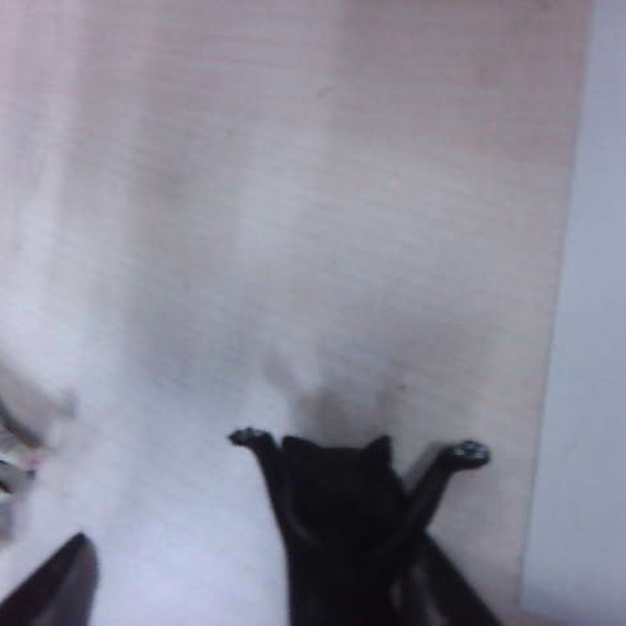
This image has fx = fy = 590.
Prompt: Relative to where the hand is now, is the black animal left or right?
Response: Right.

Prompt: Tool frame: the black animal's up/down offset from the tool axis, in cm? Roughly is fine.
Response: Up by 1 centimetre.

